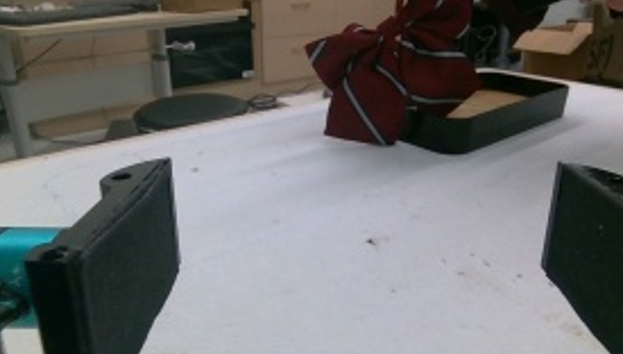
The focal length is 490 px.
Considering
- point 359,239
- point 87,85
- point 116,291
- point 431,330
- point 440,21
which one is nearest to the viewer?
point 116,291

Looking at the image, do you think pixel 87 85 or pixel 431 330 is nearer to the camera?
pixel 431 330

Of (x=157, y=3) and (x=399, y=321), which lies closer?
(x=399, y=321)

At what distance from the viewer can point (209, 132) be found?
0.439m

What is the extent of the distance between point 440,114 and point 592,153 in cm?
12.5

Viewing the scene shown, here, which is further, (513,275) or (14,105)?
(14,105)

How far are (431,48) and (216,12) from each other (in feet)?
4.545

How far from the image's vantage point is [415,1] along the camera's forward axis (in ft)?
1.198

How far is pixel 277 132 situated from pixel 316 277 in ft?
0.723

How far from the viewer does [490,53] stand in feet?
11.535

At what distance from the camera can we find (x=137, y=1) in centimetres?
166.8

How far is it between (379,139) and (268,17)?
2640 mm

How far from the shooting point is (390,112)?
39.2cm

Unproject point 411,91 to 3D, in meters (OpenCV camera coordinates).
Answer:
(0.079, -0.067, 0.388)

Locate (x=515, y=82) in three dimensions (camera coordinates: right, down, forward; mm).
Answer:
(223, -103, 532)

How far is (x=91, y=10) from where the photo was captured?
1.482m

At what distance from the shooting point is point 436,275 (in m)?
0.236

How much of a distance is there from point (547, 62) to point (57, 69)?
2.194 m

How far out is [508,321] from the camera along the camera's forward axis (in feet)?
0.674

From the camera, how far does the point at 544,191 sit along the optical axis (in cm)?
32.4

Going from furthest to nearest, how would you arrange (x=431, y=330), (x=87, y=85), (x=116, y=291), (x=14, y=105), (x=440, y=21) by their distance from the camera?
(x=87, y=85)
(x=14, y=105)
(x=440, y=21)
(x=431, y=330)
(x=116, y=291)

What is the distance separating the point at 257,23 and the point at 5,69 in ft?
5.043

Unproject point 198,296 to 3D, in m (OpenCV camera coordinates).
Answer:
(-0.051, 0.053, 0.222)
